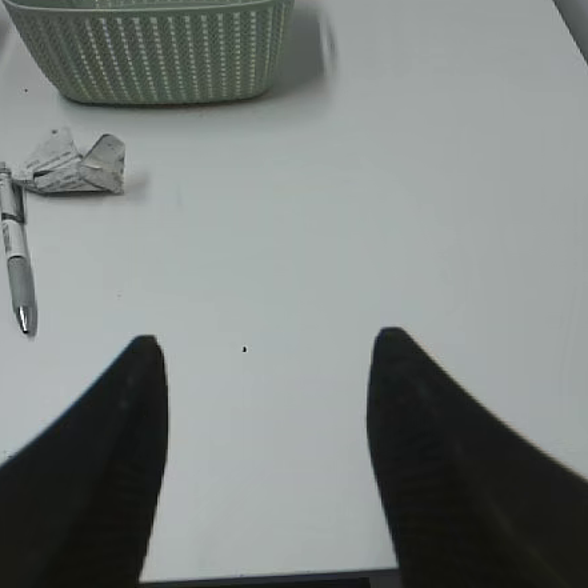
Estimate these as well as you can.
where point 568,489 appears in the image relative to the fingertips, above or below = below
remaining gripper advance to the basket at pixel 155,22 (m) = 0.355
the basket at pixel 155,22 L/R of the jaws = left
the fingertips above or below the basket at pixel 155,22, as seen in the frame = below
